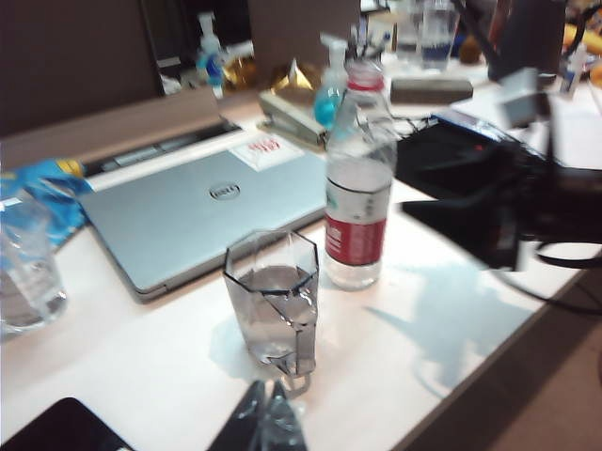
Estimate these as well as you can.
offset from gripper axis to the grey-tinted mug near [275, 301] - left by 0.7 inches, then down by 4.8 inches
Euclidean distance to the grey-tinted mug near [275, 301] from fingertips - 8.8 inches
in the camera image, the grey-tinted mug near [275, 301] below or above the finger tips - above
